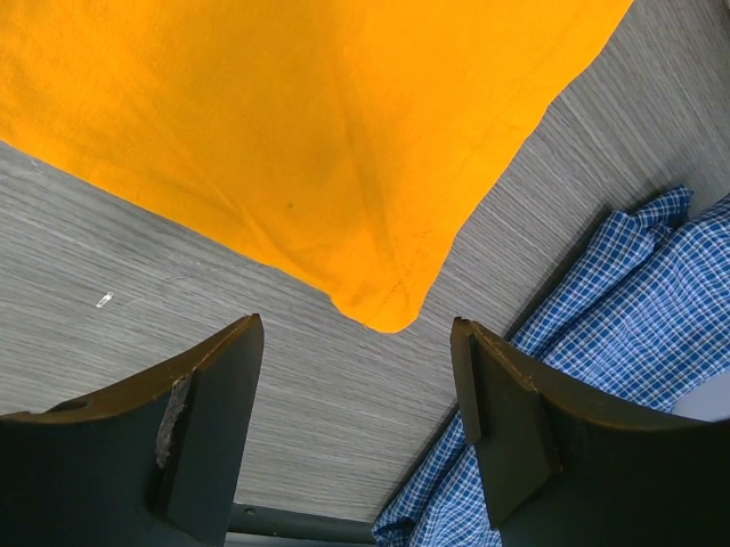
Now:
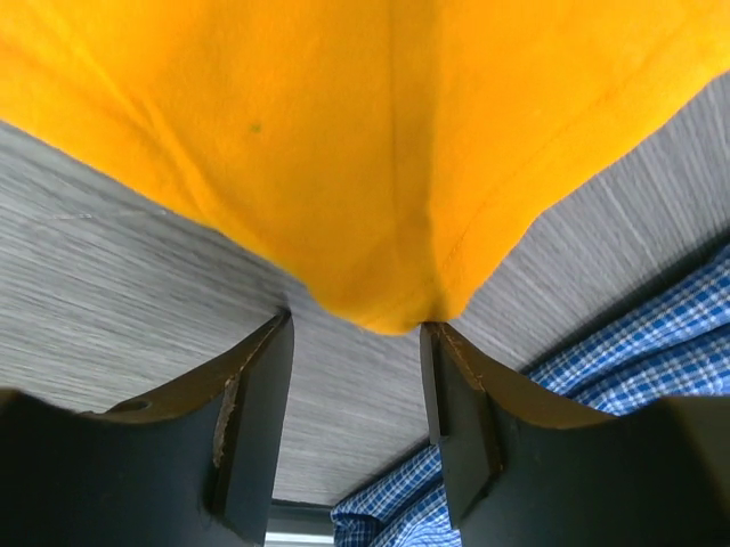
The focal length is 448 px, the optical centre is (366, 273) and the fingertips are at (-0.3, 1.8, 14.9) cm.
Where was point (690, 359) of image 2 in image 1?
[593, 318]
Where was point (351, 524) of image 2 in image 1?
[390, 535]
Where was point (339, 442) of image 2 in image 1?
[364, 446]
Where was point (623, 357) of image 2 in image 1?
[551, 330]
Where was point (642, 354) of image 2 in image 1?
[564, 324]
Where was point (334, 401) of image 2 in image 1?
[353, 403]
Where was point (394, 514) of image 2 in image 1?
[421, 511]
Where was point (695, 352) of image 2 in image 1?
[595, 313]
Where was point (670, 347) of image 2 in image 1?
[579, 314]
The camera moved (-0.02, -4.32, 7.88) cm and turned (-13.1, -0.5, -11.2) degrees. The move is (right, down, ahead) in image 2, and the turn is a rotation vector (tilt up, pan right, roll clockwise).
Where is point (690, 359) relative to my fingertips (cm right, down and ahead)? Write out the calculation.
In image 1: (593, 318)
Lens distortion: small
Corrected for the turn = (593, 318) rotated by (13.1, 0.5, 11.2) degrees = (593, 259)
Disparity in y = 259 - 359 = -100 px
Pixels from centre = 259 - 273 = -14 px
Depth = (focal length * move down - pixels from centre * move ahead) / disparity = (448 * (-4.32) - (-14) * 7.88) / (-100) = (-1935.36 - (-110.32)) / (-100) = -1825.04 / (-100) = 18.3 cm
Right of the camera ~ 13.4 cm
Down from the camera ~ 3.6 cm
Offset = (right, down, depth) - fingertips = (13.4, 3.6, 18.3) - (-0.3, 1.8, 14.9) = (13.7, 1.8, 3.4) cm
Would closing now pinch that exact spot? no
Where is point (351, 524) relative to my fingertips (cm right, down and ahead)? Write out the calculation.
In image 1: (390, 535)
Lens distortion: small
Corrected for the turn = (390, 535) rotated by (13.1, 0.5, 11.2) degrees = (354, 412)
Disparity in y = 412 - 524 = -112 px
Pixels from centre = 412 - 273 = 139 px
Depth = (focal length * move down - pixels from centre * move ahead) / disparity = (448 * (-4.32) - 139 * 7.88) / (-112) = (-1935.36 - 1095.32) / (-112) = -3030.68 / (-112) = 27.1 cm
Right of the camera ~ -0.9 cm
Down from the camera ~ 15.4 cm
Offset = (right, down, depth) - fingertips = (-0.9, 15.4, 27.1) - (-0.3, 1.8, 14.9) = (-0.6, 13.6, 12.2) cm
Would closing now pinch that exact spot? no
